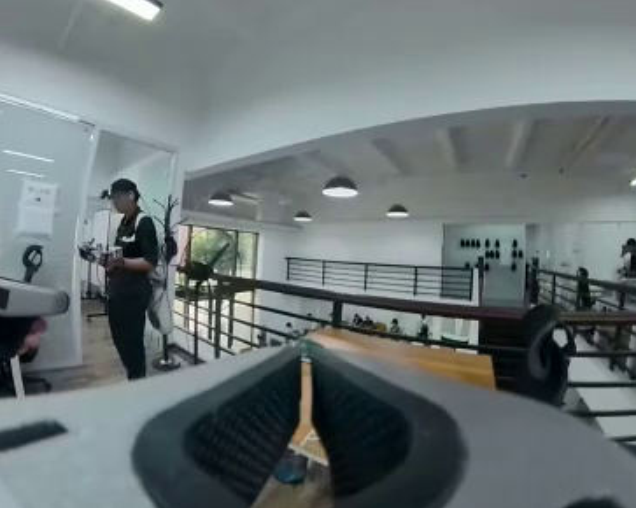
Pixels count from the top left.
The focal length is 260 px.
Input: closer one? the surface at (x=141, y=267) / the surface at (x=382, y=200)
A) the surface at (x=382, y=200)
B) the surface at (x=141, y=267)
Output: B) the surface at (x=141, y=267)
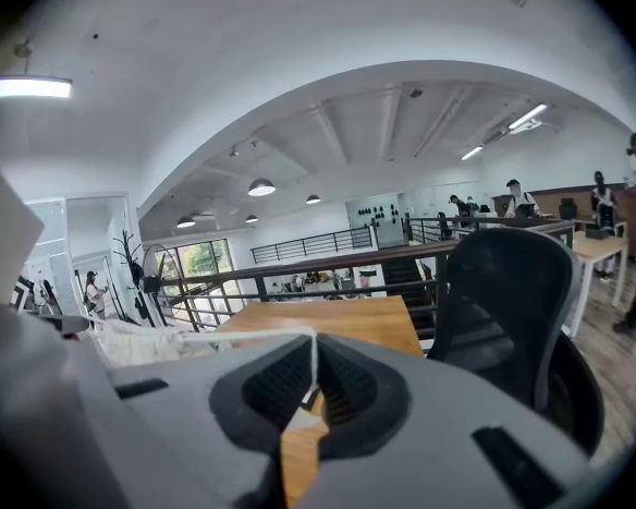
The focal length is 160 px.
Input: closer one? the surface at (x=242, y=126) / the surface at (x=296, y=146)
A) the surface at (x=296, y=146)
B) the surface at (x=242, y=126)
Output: B) the surface at (x=242, y=126)
